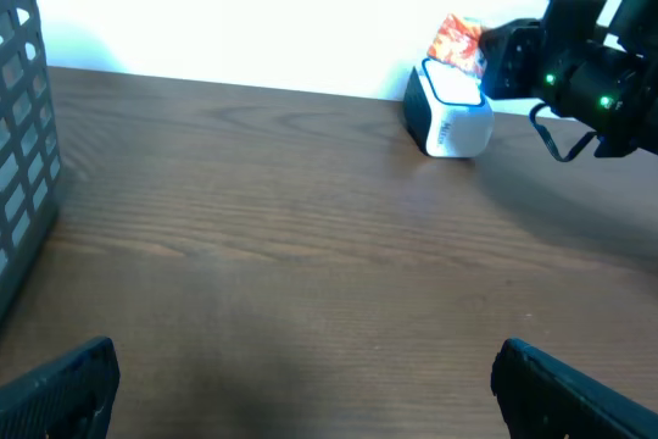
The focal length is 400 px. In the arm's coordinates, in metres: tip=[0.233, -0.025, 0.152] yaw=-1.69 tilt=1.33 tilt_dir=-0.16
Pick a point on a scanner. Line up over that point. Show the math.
Scanner: pixel (450, 111)
Spot straight below the gripper: below the picture
Gap right in the picture ≈ 0.189 m
Gap up in the picture ≈ 0.385 m
Picture right, in the arm's axes = (cos(yaw), sin(yaw)) = (cos(-1.69), sin(-1.69)) = (-0.119, -0.993)
Picture up, in the arm's axes = (-sin(yaw), cos(yaw)) = (0.993, -0.119)
Move = gap right · picture right + gap up · picture up = 0.189 · (-0.119, -0.993) + 0.385 · (0.993, -0.119) = (0.360, -0.233) m
Target = tip + move = (0.233, -0.025) + (0.360, -0.233) = (0.593, -0.258) m
Length of the move = √(0.360² + (-0.233)²) = 0.429 m
Already lined up (within 0.02 m)? 0.429 ≥ 0.02, so no
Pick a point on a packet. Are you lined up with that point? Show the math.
Packet: pixel (455, 42)
Spot straight below the gripper: below the picture
Gap right in the picture ≈ 0.173 m
Gap up in the picture ≈ 0.406 m
Picture right, in the arm's axes = (cos(yaw), sin(yaw)) = (cos(-1.69), sin(-1.69)) = (-0.119, -0.993)
Picture up, in the arm's axes = (-sin(yaw), cos(yaw)) = (0.993, -0.119)
Move = gap right · picture right + gap up · picture up = 0.173 · (-0.119, -0.993) + 0.406 · (0.993, -0.119) = (0.383, -0.220) m
Target = tip + move = (0.233, -0.025) + (0.383, -0.220) = (0.616, -0.245) m
Length of the move = √(0.383² + (-0.220)²) = 0.442 m
Lined up (within 0.02 m)? 0.442 ≥ 0.02, so no
